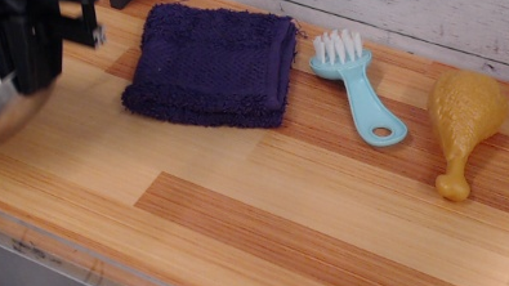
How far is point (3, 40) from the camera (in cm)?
41.8
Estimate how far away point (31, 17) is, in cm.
39.6
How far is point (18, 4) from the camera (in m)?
0.41
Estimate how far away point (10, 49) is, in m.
0.42
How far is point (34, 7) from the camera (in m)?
0.40
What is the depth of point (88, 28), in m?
0.40
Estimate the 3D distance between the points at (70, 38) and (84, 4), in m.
0.02
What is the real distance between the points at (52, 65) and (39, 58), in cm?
2.4
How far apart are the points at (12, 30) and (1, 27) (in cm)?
1.5
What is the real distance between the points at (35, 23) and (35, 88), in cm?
4.0
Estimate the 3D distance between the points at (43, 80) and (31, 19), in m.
0.04
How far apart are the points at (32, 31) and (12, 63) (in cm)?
3.9
